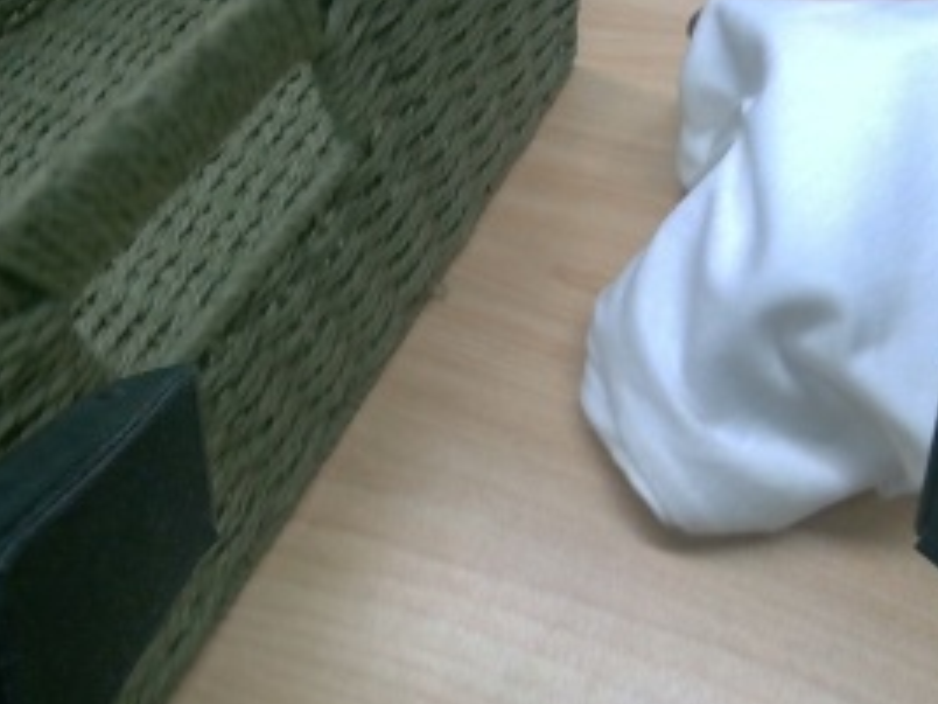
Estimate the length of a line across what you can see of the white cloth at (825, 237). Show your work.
Real span ~ 13.4 cm
Opposite edges: (822, 0), (829, 501)
Span in the image = sqrt((829 - 822)**2 + (501 - 0)**2) = 501 px
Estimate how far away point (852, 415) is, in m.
0.18
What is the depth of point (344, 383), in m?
0.22
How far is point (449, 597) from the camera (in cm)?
19.7
